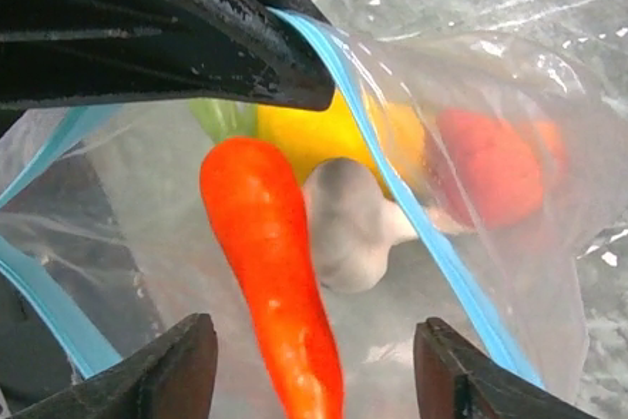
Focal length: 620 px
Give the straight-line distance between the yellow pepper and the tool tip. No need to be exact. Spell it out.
eleven centimetres
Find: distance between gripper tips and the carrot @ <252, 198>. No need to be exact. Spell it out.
nine centimetres
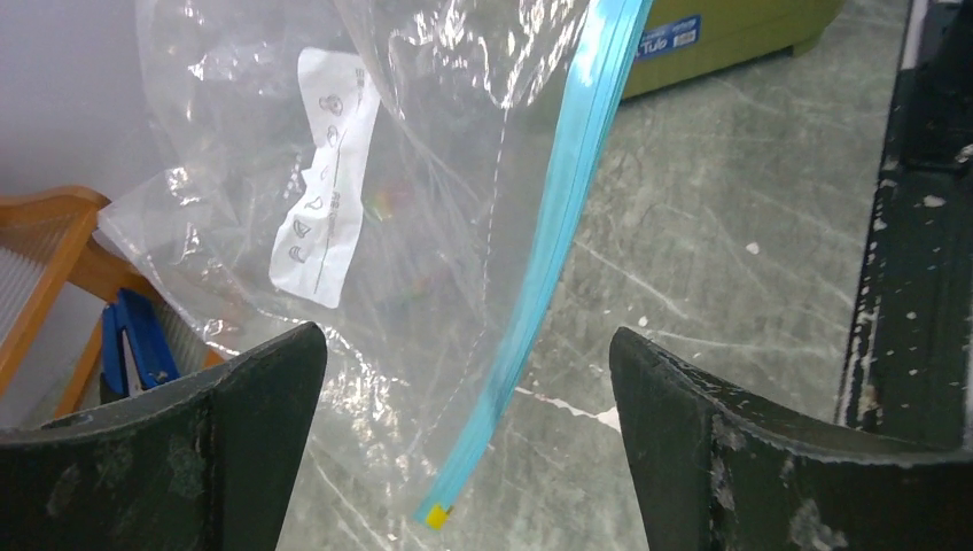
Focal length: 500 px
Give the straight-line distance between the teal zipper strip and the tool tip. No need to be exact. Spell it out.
eight centimetres
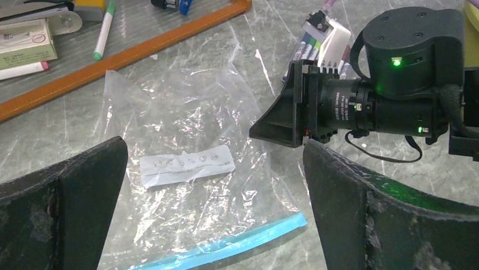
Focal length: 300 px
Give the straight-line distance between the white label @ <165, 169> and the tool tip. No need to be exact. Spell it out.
twenty-six centimetres
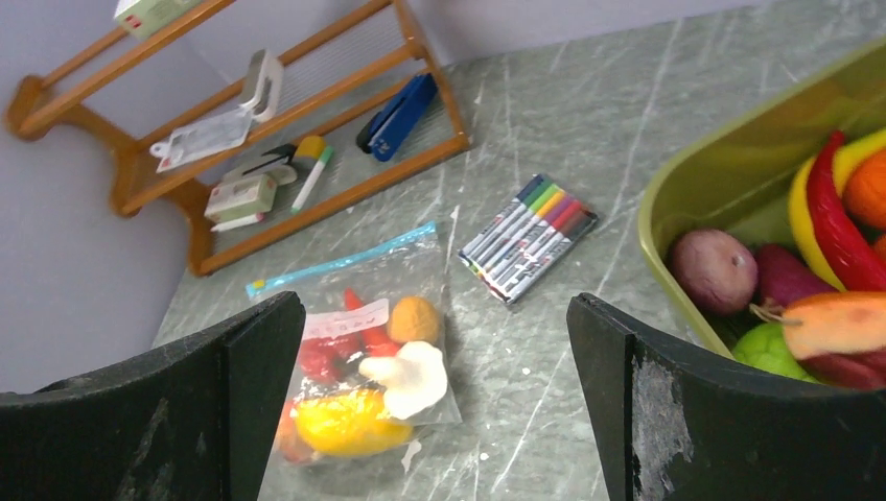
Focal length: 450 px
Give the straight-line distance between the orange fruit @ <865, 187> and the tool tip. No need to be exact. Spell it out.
forty centimetres
